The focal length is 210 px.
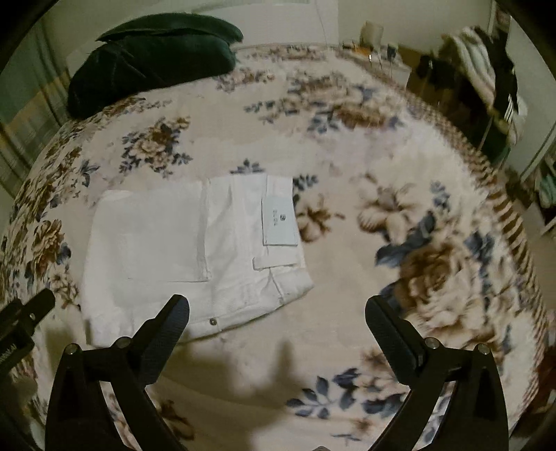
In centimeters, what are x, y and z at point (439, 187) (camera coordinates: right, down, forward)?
(36.4, -11.1, 37.1)

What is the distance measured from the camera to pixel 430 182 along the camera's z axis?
1.244 feet

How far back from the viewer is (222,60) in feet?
2.079

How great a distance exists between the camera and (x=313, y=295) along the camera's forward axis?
0.947 ft

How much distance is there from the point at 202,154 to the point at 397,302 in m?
0.473

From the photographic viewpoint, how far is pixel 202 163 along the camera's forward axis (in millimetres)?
419

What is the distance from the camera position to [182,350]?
0.250 meters

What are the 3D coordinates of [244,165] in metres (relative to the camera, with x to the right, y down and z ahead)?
(-0.063, -0.141, 0.408)

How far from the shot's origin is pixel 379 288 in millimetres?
288

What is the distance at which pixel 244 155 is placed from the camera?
422 millimetres

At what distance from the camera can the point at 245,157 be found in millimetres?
420

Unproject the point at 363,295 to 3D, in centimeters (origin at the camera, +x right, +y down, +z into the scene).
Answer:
(12.5, 8.6, 28.5)

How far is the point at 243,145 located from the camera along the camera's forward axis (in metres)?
0.439
